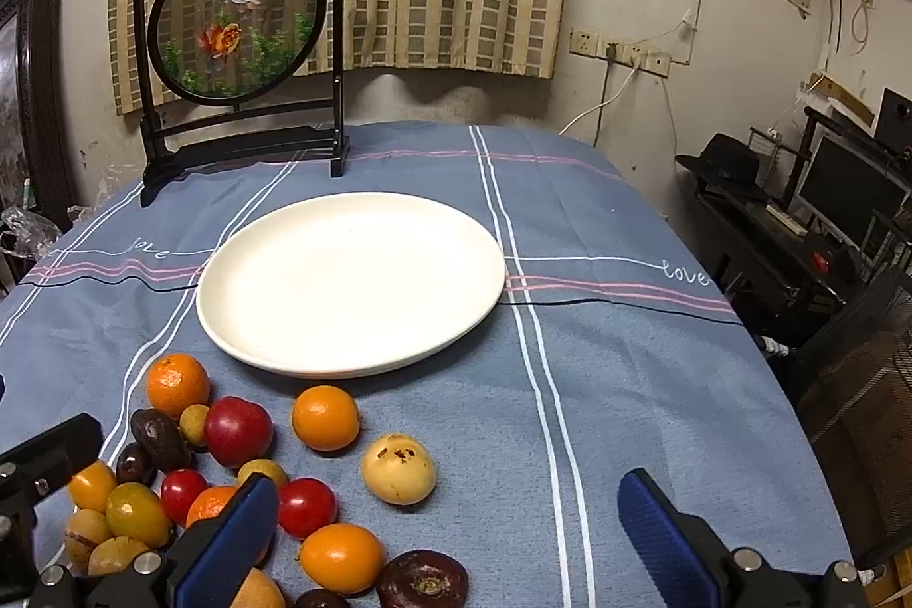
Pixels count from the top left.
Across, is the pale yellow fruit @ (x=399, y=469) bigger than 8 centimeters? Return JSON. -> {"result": false}
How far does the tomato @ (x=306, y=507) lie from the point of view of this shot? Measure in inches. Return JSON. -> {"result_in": 7.1}
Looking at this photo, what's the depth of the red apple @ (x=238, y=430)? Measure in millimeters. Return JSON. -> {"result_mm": 199}
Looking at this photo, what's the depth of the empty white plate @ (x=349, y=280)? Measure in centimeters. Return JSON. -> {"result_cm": 34.2}
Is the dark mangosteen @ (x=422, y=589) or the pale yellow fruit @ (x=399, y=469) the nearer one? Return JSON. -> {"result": "dark mangosteen"}
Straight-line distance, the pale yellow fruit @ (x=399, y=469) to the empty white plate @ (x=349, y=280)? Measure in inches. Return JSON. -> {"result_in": 8.0}
